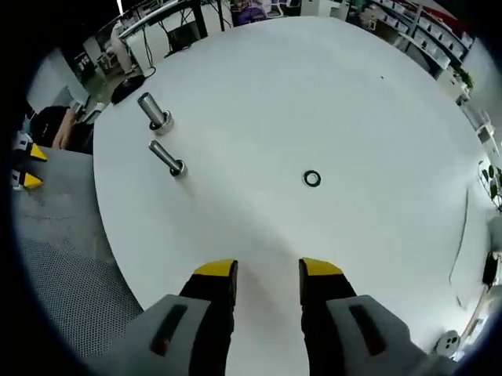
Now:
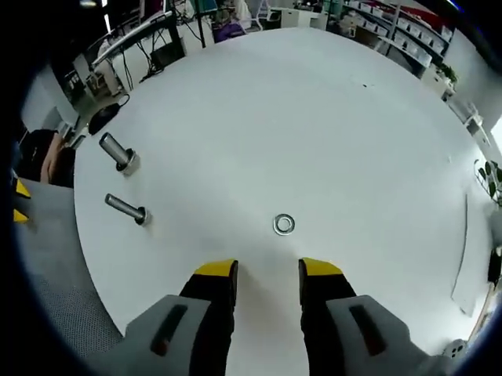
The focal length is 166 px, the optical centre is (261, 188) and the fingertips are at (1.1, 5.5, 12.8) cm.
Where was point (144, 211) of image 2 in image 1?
[181, 164]
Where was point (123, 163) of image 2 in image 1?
[158, 123]
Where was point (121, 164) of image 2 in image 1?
[156, 124]
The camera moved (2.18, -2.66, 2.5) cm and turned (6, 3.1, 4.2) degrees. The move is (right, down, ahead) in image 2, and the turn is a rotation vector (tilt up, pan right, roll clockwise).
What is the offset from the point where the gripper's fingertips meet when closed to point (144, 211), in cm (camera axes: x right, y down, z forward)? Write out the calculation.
In image 1: (181, 164)
Lens distortion: too large to triangulate
Depth by eye ≈ 13.9 cm
Right of the camera ≈ -12.0 cm
Down from the camera ≈ 2.4 cm
Offset = (right, down, depth) - fingertips = (-12.0, 2.4, 13.9) - (1.1, 5.5, 12.8) = (-13.1, -3.1, 1.1) cm
If I closed now, would that point be between the fingertips? no
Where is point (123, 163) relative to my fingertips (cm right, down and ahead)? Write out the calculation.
In image 1: (158, 123)
Lens distortion: too large to triangulate
Depth by eye ≈ 15.7 cm
Right of the camera ≈ -17.8 cm
Down from the camera ≈ -3.2 cm
Offset = (right, down, depth) - fingertips = (-17.8, -3.2, 15.7) - (1.1, 5.5, 12.8) = (-18.9, -8.7, 2.9) cm
If I closed now, would that point be between the fingertips? no
